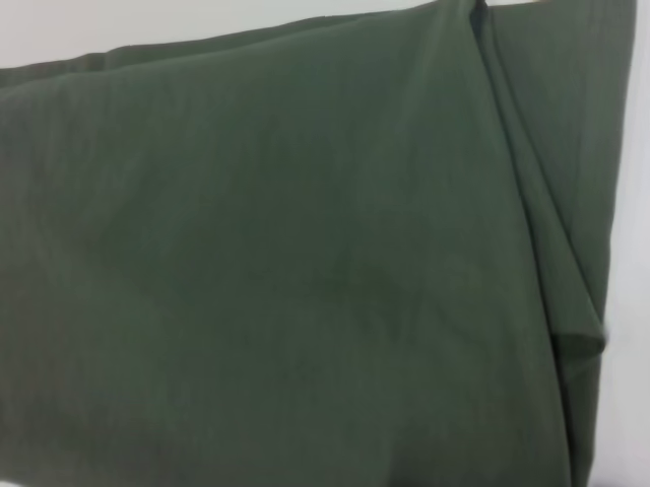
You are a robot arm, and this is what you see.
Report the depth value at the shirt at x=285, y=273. 27.0 centimetres
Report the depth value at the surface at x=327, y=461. 23.8 centimetres
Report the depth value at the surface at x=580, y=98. 24.0 centimetres
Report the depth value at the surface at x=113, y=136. 34.4 centimetres
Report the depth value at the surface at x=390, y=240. 25.4 centimetres
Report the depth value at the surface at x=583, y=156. 23.3 centimetres
